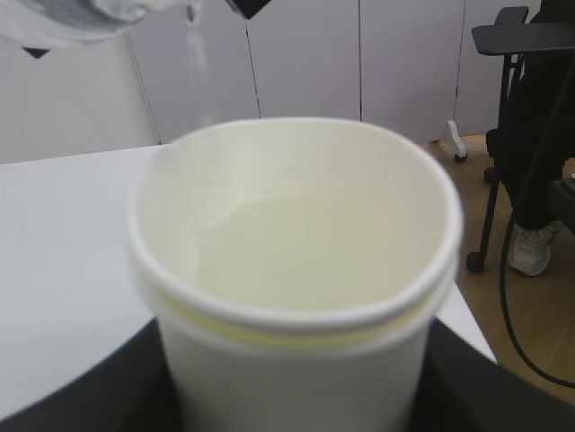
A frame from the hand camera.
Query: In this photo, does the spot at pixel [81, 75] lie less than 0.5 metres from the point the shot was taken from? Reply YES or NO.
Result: NO
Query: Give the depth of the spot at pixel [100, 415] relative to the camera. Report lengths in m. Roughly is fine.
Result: 0.06 metres
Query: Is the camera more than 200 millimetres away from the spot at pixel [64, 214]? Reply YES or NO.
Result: YES
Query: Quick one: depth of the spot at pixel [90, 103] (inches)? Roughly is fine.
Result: 43 inches
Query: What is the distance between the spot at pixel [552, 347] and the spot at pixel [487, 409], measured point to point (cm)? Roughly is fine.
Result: 129 centimetres
